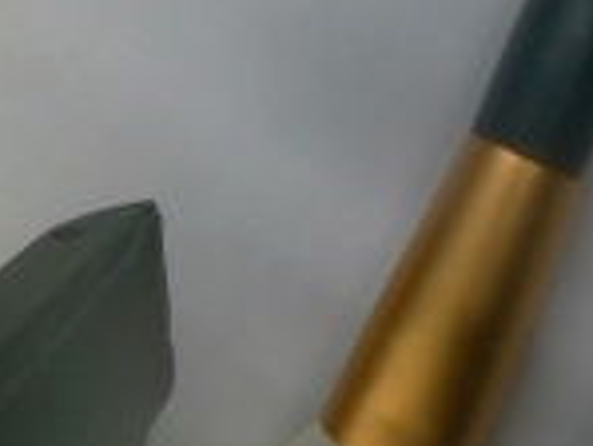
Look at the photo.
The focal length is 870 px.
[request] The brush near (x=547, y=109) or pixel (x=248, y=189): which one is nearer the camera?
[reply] the brush near (x=547, y=109)
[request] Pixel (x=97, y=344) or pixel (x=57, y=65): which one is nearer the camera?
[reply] pixel (x=97, y=344)
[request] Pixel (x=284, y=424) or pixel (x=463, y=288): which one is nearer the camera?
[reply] pixel (x=463, y=288)
